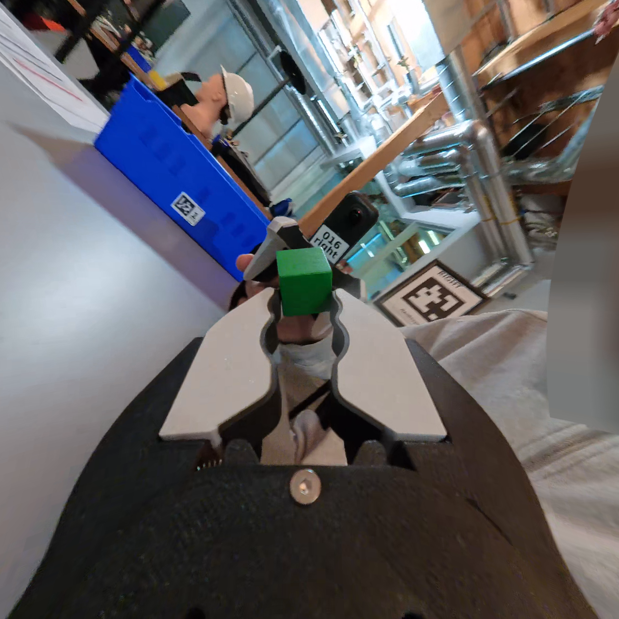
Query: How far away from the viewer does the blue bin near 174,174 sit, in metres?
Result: 0.37 m
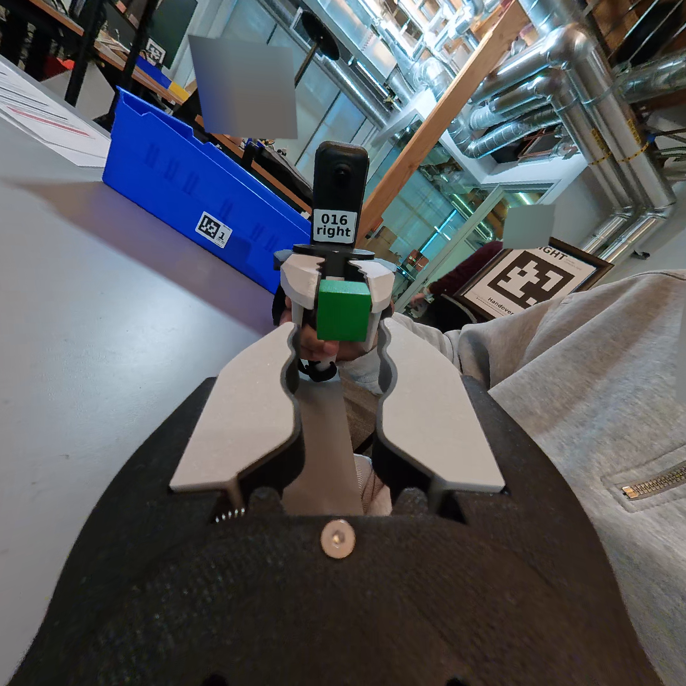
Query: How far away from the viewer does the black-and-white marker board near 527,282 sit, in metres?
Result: 0.81 m
